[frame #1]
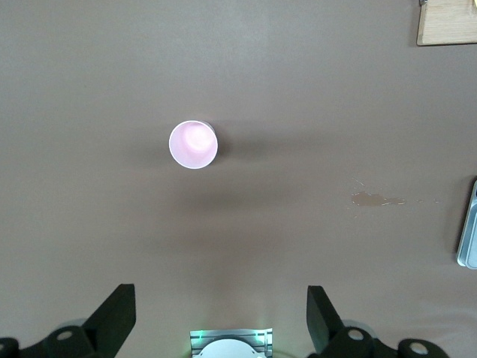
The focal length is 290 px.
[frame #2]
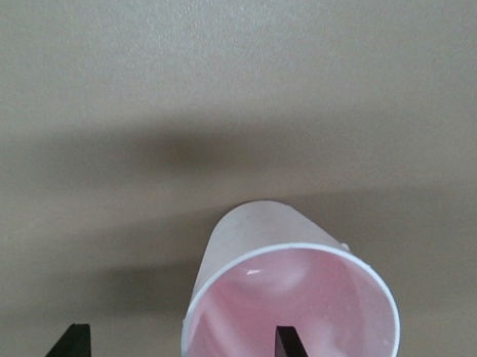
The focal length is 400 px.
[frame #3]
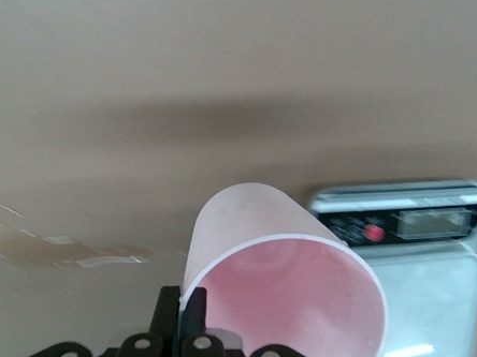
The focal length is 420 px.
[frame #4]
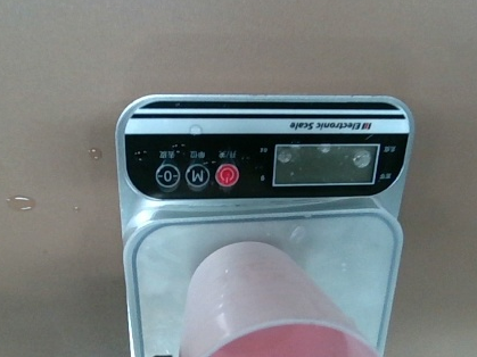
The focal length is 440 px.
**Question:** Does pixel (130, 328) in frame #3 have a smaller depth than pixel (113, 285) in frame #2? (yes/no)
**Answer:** no

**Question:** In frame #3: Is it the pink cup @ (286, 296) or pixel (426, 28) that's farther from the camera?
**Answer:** pixel (426, 28)

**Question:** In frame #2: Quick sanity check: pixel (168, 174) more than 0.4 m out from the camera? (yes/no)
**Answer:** no

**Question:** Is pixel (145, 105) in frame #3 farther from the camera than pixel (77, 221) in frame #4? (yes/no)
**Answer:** yes

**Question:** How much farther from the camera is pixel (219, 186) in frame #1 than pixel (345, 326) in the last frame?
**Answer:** 0.414 m

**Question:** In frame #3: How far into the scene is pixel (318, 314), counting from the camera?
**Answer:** ~0.199 m

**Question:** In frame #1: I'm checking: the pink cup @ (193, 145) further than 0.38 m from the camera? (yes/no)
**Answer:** yes

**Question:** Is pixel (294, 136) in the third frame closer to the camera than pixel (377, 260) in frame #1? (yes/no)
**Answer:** yes

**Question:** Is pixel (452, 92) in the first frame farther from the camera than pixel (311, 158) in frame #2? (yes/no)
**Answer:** yes

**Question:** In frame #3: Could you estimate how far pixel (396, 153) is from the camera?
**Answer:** ~0.335 m

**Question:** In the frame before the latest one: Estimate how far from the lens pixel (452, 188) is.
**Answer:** ~0.331 m

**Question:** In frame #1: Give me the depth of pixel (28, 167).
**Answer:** ~0.551 m

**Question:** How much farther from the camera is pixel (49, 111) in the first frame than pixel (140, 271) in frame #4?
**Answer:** 0.296 m

